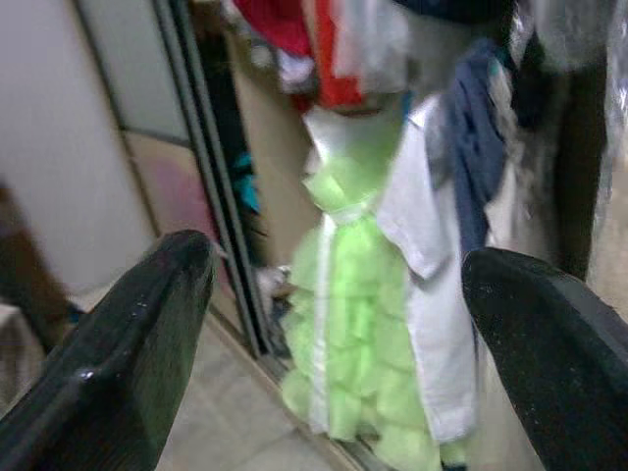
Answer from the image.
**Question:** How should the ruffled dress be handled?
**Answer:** Grip it gently and lift it slowly so the delicate ruffles don't snag or tear.

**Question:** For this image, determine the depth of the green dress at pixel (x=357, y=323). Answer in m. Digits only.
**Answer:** 0.731

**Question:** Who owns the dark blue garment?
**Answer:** I can't tell from the photo.

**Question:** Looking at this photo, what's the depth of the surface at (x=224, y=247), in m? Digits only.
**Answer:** 0.996

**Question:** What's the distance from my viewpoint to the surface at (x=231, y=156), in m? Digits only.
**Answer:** 0.987

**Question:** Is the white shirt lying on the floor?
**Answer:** No, the white shirt is hanging up.

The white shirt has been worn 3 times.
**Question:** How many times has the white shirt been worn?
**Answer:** The white shirt has been worn 3 times.

